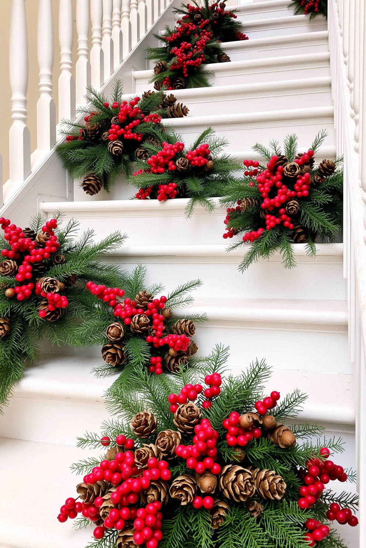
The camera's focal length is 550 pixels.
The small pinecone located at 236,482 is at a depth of 0.88 metres.
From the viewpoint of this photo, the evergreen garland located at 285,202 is 1.45 metres away.
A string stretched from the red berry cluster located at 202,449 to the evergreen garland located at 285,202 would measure 0.76 metres.
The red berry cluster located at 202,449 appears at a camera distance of 0.90 metres.
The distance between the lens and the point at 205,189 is 1.72 metres.
